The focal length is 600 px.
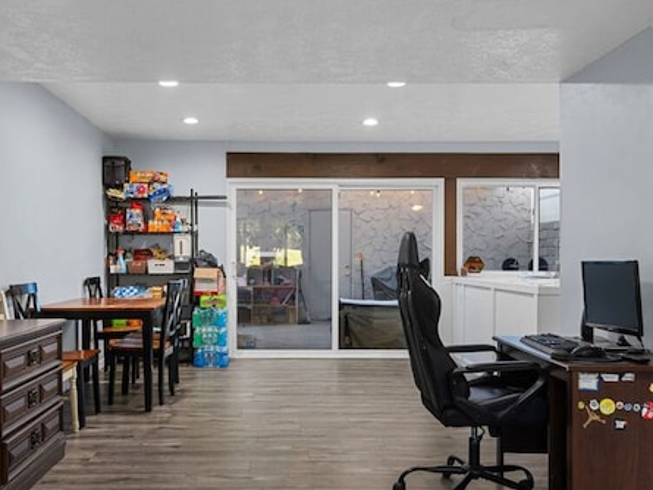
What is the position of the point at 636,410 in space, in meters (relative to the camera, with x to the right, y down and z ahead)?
(1.25, 0.67, 2.52)

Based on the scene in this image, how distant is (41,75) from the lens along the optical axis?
11.2ft

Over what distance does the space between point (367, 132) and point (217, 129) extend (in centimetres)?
163

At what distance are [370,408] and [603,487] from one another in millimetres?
2429

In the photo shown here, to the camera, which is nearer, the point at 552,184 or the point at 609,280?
the point at 609,280

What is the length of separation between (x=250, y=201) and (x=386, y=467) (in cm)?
431

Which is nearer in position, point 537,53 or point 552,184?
point 537,53

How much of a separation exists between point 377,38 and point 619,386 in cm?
189

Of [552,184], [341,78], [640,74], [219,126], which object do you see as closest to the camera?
[640,74]

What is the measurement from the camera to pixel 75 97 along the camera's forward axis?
16.9 feet

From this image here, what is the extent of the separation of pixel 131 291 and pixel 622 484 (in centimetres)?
500

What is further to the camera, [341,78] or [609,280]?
[341,78]

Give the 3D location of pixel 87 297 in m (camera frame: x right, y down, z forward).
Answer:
(-2.45, 0.53, 5.97)

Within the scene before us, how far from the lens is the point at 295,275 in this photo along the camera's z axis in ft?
23.6

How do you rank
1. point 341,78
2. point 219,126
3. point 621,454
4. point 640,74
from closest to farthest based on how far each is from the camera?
point 621,454, point 640,74, point 341,78, point 219,126

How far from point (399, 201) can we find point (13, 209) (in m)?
4.43

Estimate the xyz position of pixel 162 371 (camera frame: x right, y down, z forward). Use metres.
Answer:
(-1.37, 1.06, 4.90)

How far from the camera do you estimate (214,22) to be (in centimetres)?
273

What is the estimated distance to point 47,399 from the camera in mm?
3272

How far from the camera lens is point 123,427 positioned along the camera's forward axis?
4129 millimetres

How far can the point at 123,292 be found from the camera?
6.21 meters

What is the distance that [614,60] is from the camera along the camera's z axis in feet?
10.6

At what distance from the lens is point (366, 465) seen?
11.5ft
